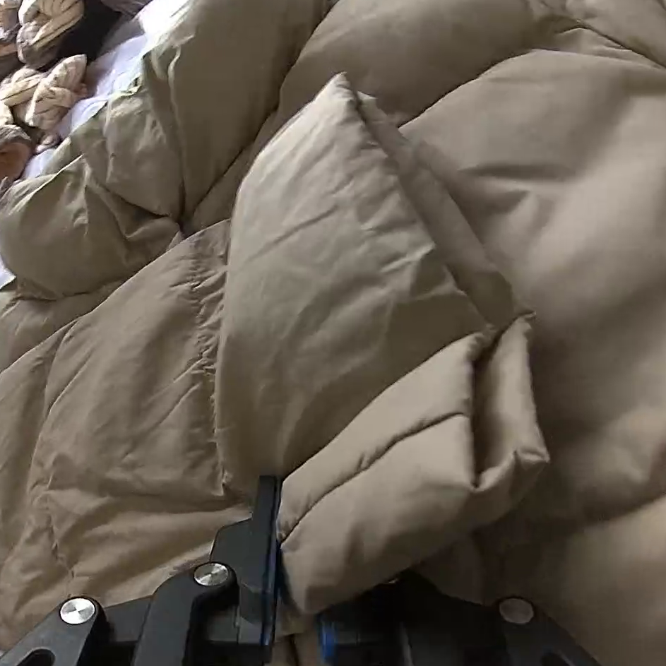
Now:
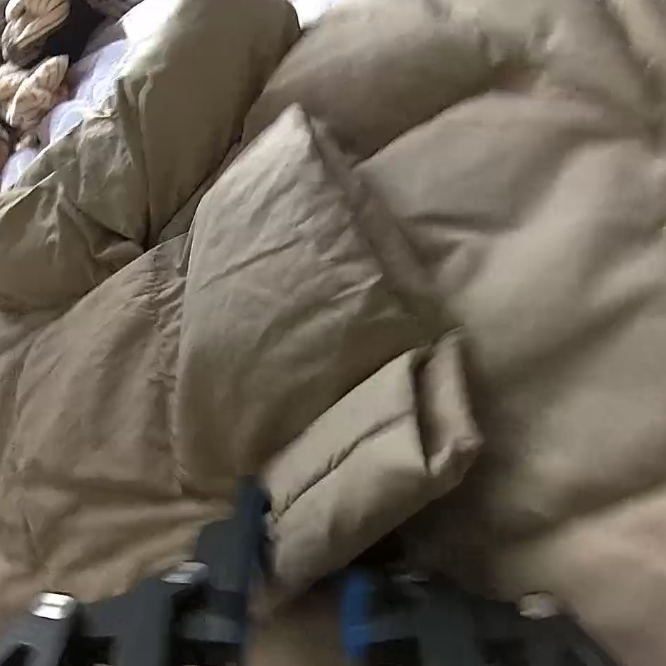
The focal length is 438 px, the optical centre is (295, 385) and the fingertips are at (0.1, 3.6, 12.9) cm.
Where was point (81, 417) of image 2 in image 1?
[115, 414]
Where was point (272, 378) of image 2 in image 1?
[314, 368]
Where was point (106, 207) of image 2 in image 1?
[137, 185]
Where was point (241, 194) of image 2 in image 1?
[279, 166]
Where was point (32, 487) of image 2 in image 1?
[59, 487]
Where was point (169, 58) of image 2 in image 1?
[198, 28]
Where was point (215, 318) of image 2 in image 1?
[250, 302]
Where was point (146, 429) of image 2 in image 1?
[188, 428]
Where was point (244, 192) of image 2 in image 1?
[281, 163]
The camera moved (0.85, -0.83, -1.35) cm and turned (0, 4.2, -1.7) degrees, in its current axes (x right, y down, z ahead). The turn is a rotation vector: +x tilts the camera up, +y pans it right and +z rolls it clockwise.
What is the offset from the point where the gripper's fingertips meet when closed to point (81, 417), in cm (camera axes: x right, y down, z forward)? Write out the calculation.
In image 1: (115, 414)
Lens distortion: too large to triangulate
Estimated depth ~ 16.2 cm
Right of the camera ~ -8.7 cm
Down from the camera ~ 1.3 cm
From the fingertips = (right, down, depth) - fingertips = (-8.7, 1.3, 16.2) - (0.1, 3.6, 12.9) = (-8.8, -2.3, 3.3) cm
If I closed now, would that point be between the fingertips? no
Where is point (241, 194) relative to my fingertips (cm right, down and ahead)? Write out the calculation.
In image 1: (279, 166)
Lens distortion: too large to triangulate
Estimated depth ~ 12.2 cm
Right of the camera ~ -1.6 cm
Down from the camera ~ -5.7 cm
From the fingertips = (right, down, depth) - fingertips = (-1.6, -5.7, 12.2) - (0.1, 3.6, 12.9) = (-1.7, -9.3, -0.7) cm
If I closed now, would that point be between the fingertips? no
